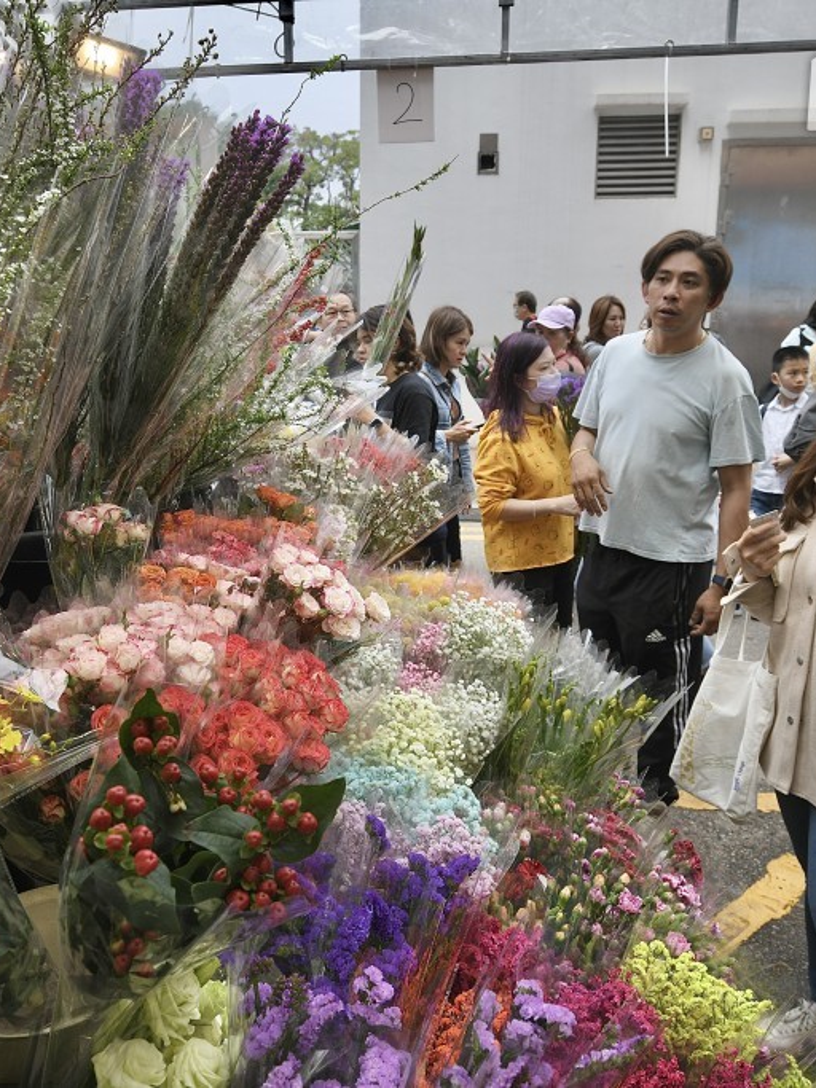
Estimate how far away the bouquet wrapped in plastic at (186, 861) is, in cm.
94.7
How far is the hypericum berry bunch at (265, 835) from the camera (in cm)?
98.3
